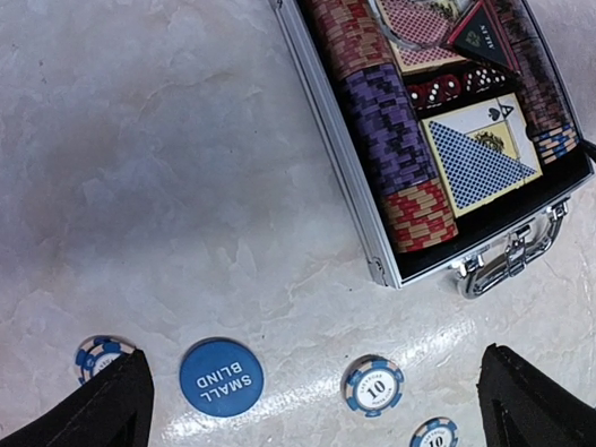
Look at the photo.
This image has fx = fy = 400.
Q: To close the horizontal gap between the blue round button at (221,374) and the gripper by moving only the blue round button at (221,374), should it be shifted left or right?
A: Right.
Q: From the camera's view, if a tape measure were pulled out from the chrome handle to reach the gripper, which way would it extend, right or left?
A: Left.
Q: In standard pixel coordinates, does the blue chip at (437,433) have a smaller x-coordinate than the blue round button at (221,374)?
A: No.
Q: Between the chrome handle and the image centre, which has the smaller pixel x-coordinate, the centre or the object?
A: The centre.
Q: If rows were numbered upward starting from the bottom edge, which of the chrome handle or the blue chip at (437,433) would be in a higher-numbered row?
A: The chrome handle.
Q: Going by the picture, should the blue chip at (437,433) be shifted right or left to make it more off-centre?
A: Right.
